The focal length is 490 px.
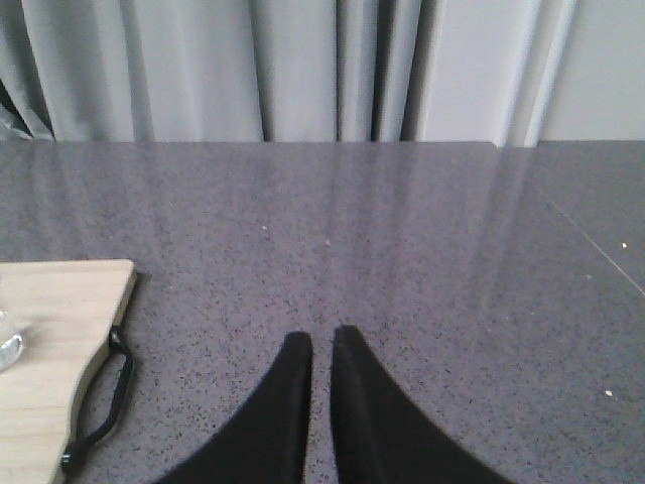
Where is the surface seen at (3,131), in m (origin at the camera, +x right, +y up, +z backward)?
(-0.449, 0.139, -0.692)

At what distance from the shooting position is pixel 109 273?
16.70 inches

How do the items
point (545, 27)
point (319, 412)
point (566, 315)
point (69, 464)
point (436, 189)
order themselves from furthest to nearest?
1. point (545, 27)
2. point (436, 189)
3. point (566, 315)
4. point (319, 412)
5. point (69, 464)

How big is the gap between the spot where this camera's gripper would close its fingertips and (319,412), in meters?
0.23

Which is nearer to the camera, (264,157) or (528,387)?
(528,387)

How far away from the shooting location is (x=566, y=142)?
0.77 m

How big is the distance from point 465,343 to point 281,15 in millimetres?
485

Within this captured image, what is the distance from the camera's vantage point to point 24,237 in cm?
49.7

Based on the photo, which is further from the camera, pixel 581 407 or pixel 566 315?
pixel 566 315

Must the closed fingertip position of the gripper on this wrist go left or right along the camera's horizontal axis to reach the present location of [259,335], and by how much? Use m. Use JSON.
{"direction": "left", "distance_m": 0.054}

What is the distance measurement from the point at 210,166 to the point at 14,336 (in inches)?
13.52

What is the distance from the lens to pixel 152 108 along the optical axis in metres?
0.72

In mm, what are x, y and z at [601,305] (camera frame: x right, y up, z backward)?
(244, -65, -442)

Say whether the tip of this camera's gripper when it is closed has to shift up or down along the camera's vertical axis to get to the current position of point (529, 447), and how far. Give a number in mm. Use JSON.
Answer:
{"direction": "down", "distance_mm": 106}

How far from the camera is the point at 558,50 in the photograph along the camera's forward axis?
687mm

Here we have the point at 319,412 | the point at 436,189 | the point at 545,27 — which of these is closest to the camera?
the point at 319,412

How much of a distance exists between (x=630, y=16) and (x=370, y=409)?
0.80m

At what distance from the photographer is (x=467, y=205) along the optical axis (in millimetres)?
590

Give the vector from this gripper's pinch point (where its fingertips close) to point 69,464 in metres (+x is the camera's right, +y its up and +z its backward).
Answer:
(-0.148, -0.102, -0.168)

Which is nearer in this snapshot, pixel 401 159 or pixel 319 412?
pixel 319 412

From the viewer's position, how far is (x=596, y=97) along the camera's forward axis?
747 millimetres

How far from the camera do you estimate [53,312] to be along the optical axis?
1.252ft

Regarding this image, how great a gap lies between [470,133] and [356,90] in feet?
0.64

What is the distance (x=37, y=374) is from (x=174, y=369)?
0.09 m

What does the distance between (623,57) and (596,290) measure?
0.44 metres

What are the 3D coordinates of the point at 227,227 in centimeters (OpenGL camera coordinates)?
(-10.6, 0.4, -52.8)

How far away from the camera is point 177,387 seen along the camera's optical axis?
1.141 feet
